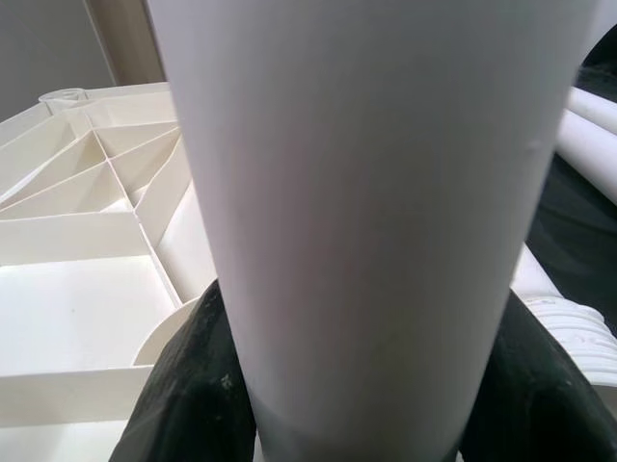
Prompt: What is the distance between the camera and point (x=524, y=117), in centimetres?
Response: It's roughly 4.5 cm from the lens.

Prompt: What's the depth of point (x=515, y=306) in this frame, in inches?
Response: Roughly 2.6 in from the viewpoint.

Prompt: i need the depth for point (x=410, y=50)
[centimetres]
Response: Somewhere near 4.1 cm.

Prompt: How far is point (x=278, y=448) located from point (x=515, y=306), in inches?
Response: About 1.8 in, straight-line.

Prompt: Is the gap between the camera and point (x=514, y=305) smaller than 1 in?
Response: no

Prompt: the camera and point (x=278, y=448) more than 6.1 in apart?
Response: no

